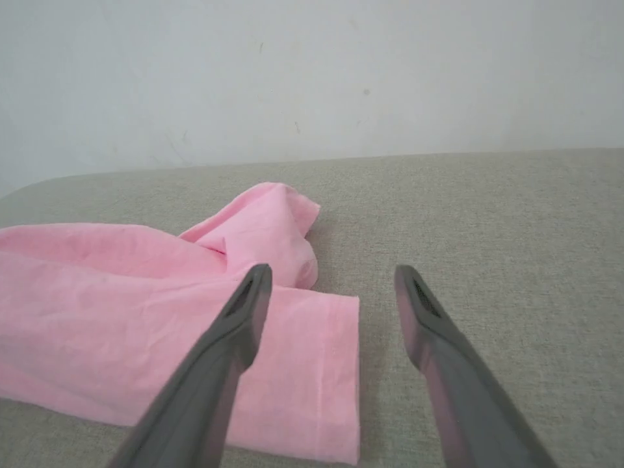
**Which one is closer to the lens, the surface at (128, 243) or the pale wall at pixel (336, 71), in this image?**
surface at (128, 243)

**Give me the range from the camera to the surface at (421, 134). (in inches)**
20.1

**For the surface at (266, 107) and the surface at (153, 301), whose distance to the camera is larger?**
surface at (266, 107)

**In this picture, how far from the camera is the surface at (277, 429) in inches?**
5.7

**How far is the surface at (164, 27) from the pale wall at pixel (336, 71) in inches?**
10.8

